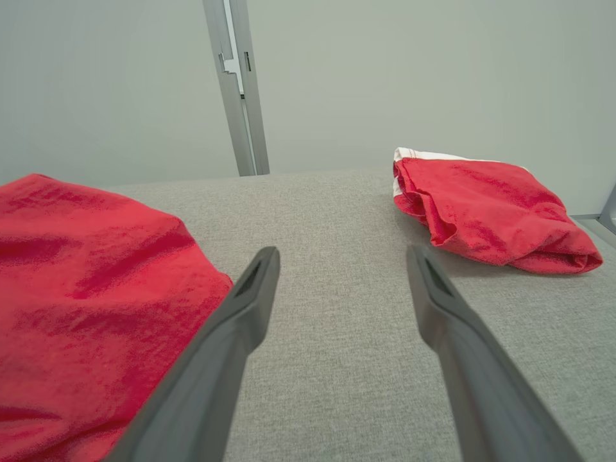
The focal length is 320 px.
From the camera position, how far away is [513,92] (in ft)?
2.212

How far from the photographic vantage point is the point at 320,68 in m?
0.651

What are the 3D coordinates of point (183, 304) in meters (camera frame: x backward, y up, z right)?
(-0.194, -0.044, -0.075)

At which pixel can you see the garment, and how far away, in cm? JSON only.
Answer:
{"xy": [49, 289], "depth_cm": 17.0}

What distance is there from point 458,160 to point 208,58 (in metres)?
0.542

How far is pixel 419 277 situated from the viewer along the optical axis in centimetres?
8.8

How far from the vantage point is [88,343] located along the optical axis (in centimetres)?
16.6

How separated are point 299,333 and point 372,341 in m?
0.049

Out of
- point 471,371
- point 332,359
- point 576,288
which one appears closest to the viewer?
point 471,371

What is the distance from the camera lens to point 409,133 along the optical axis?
728 millimetres

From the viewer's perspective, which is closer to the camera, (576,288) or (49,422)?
(49,422)

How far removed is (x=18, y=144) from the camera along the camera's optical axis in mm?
705

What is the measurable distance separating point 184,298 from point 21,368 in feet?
0.258

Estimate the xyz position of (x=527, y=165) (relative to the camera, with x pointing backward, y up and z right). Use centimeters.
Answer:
(-77.0, 17.0, 56.6)

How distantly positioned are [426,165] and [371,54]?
435 mm

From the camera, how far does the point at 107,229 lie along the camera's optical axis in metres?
0.196

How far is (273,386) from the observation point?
18.9cm
